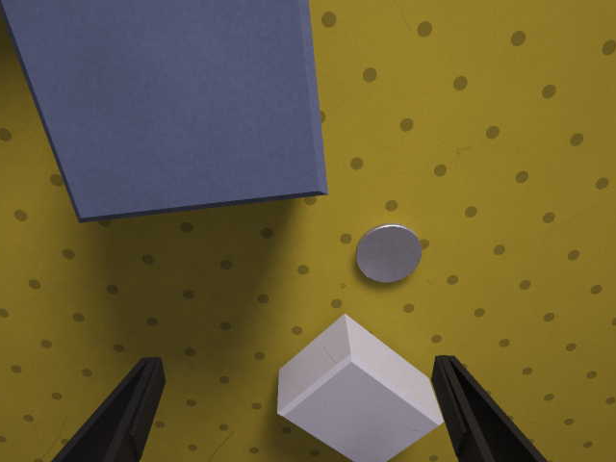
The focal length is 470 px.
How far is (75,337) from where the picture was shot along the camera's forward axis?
5.63 inches

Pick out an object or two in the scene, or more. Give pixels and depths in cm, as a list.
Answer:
- cube (173, 101): 7.0 cm
- block (357, 395): 12.9 cm
- coin (388, 252): 13.0 cm

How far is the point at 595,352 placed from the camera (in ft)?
0.494

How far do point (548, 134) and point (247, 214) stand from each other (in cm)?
7.9

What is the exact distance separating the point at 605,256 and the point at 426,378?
6.4cm

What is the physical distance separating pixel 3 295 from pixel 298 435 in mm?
105

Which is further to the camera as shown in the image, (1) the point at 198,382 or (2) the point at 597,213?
(1) the point at 198,382

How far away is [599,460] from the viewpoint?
0.571ft

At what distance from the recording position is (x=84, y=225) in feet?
0.414

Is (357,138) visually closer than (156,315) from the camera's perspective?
Yes

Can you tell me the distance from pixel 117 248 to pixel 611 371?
160mm

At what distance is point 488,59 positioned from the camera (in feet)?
0.359

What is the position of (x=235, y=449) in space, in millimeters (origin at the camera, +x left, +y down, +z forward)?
(26, 78, 167)

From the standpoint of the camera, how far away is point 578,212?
12.8cm

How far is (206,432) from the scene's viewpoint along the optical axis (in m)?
0.163

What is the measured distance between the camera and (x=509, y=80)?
112 mm

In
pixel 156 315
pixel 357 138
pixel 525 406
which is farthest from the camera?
pixel 525 406

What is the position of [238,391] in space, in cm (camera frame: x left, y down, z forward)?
(2.3, 5.3, 15.4)
